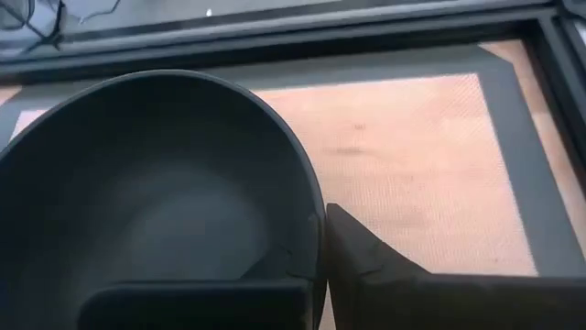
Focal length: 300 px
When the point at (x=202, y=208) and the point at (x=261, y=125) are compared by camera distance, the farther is the point at (x=202, y=208).
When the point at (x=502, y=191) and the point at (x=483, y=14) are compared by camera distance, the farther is the point at (x=483, y=14).
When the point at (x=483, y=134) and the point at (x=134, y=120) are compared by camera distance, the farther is the point at (x=483, y=134).
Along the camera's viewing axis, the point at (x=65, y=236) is 0.138 m out.
